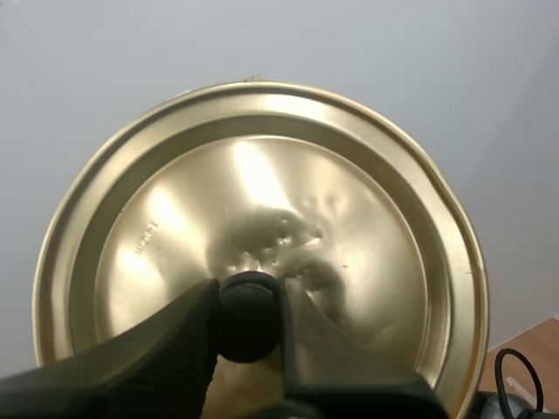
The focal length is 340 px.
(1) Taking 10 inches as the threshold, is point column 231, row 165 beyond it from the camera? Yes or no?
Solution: No.
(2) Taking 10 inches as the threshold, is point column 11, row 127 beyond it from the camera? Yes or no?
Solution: Yes.
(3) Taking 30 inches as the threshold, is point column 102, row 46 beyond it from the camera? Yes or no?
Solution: No.
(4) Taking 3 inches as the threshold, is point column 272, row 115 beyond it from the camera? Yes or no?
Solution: Yes.
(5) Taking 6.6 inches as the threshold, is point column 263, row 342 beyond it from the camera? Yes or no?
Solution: No.
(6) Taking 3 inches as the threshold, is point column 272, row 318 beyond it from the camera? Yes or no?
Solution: Yes.
